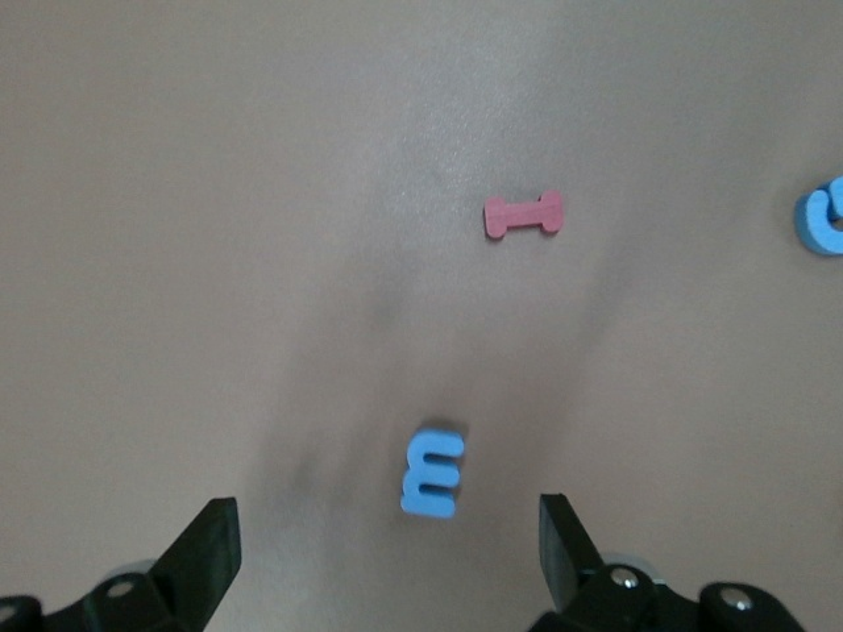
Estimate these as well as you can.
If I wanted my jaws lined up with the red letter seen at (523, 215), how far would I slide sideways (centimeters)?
The lateral shift required before the jaws line up with the red letter seen at (523, 215) is 5.2 cm right.
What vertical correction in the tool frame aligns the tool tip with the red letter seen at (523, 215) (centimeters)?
On the wrist cam picture, the red letter seen at (523, 215) is away from where the fingers aim, vertically, by 9.6 cm up.
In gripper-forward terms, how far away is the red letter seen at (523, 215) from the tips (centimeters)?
Counting only the direction the gripper points, the red letter seen at (523, 215) is ahead of the jaw tips by 5.9 cm.
